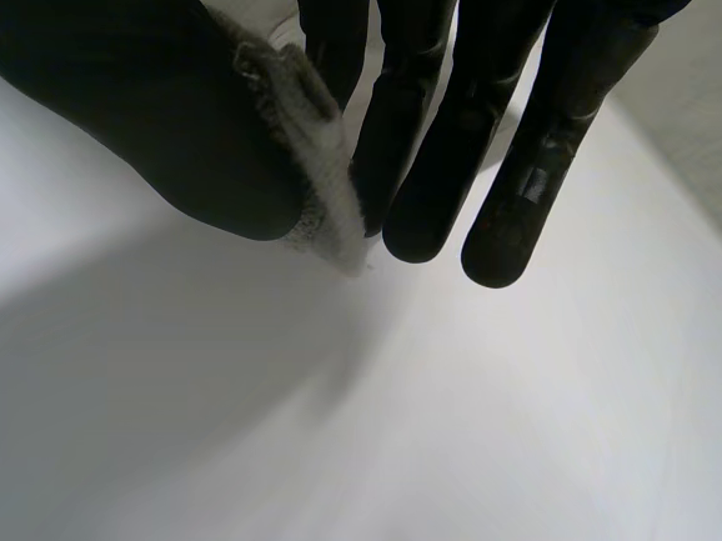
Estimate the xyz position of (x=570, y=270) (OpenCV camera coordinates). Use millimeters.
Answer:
(147, 0, 351)

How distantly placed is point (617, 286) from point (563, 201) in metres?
0.08

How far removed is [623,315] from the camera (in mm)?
370

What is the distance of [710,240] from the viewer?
2.004 ft

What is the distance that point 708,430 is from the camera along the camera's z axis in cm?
37.2

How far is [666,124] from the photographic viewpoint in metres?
0.63

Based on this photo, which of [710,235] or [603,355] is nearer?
[603,355]

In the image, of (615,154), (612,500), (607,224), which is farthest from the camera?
(615,154)

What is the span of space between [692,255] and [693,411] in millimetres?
237

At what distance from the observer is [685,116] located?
24.30 inches

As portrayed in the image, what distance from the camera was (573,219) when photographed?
1.309 feet

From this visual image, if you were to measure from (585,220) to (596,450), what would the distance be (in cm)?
19.4

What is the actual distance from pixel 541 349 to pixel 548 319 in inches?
0.97

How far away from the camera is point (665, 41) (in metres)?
0.60

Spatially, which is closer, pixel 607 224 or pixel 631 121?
pixel 607 224

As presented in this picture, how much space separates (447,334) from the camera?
0.849ft

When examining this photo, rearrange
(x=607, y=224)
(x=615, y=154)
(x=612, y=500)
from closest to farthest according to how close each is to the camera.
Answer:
1. (x=612, y=500)
2. (x=607, y=224)
3. (x=615, y=154)

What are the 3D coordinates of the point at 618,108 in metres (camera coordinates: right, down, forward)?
(0.335, -0.211, 0.649)

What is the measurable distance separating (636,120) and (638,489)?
509mm

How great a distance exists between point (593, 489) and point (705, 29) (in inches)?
21.90

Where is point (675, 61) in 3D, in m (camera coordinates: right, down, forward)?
(0.376, -0.250, 0.600)

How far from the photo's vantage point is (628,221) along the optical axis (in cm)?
47.3

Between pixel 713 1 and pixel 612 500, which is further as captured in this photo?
pixel 713 1
